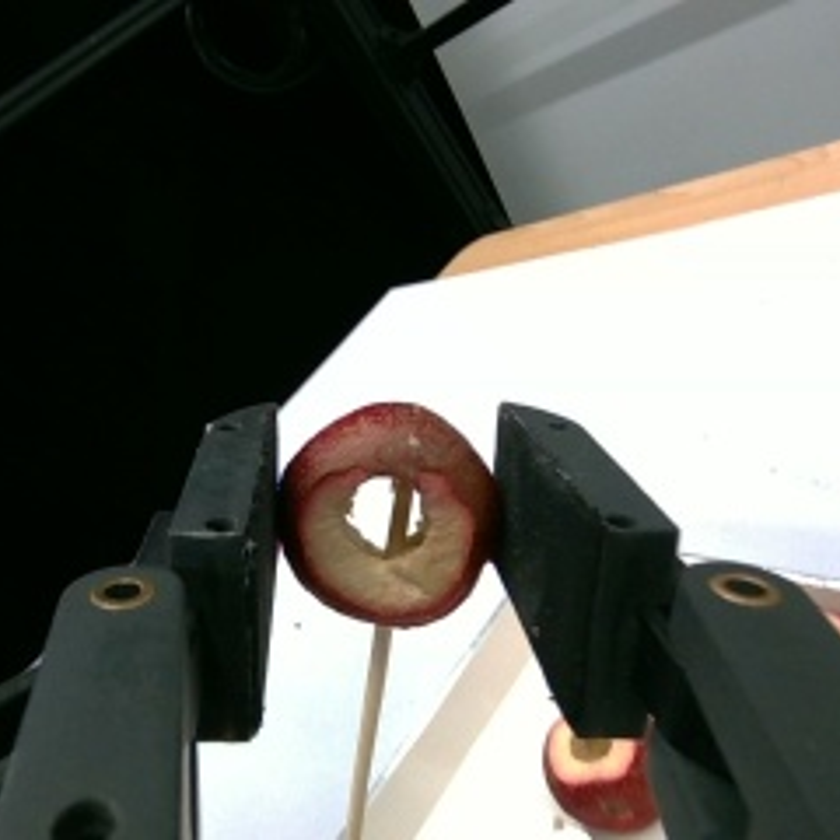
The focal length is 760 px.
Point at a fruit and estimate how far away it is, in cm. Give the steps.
Location: (393, 586)
Edges: (388, 404), (388, 624)
Apparent size = 624 - 404 = 220 px
Physical size: about 2.5 cm
Depth = focal length * physical size / apparent size = 760 * 2.5 / 220 = 8.6 cm
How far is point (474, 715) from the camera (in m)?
0.238
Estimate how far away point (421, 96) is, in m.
1.557
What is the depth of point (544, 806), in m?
0.206
